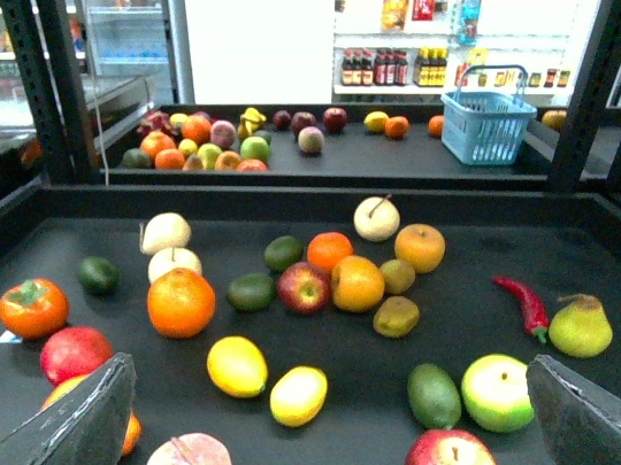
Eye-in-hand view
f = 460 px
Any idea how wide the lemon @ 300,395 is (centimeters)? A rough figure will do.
About 6 centimeters

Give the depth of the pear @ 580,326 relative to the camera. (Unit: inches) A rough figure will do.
About 24 inches

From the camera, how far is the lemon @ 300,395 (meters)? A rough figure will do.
About 0.51 meters

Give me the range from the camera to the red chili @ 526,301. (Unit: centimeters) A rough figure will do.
About 73 centimeters

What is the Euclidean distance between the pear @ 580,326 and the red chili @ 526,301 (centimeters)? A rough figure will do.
About 12 centimeters

